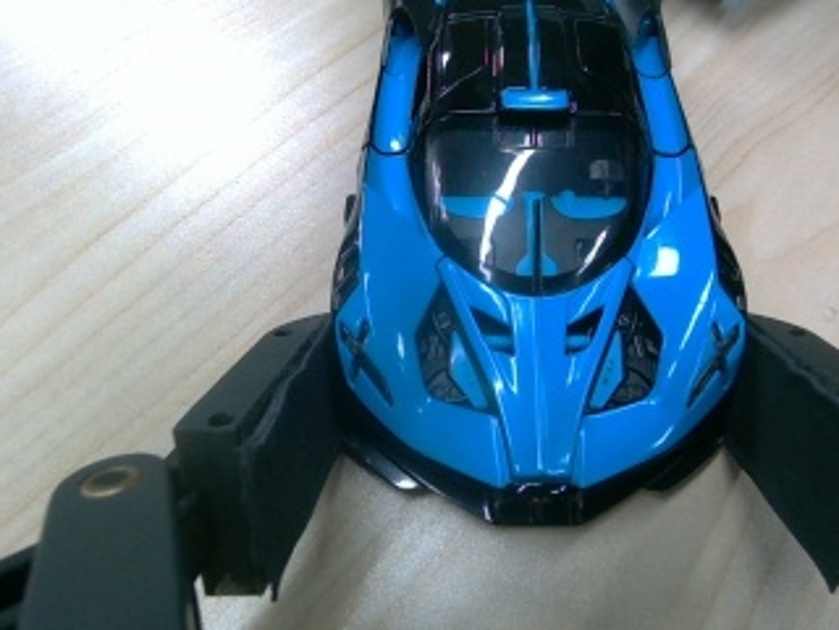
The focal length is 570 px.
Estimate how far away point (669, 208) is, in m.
0.087
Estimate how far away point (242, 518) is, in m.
0.064
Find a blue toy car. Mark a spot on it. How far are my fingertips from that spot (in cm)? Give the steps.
Where the fingertips would meet: at (526, 353), depth ≈ 11.4 cm
Blue toy car: at (536, 305), depth ≈ 8.0 cm
Ahead = object depth - fingertip depth = 8.0 - 11.4 = -3.4 cm
Right of the fingertips ≈ -0.1 cm
Down from the fingertips ≈ -0.9 cm
Total distance = sqrt(ahead^2 + right^2 + down^2) = sqrt((-3.4)^2 + (-0.1)^2 + (-0.9)^2) = 3.5 cm
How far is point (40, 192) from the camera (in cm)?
13.4
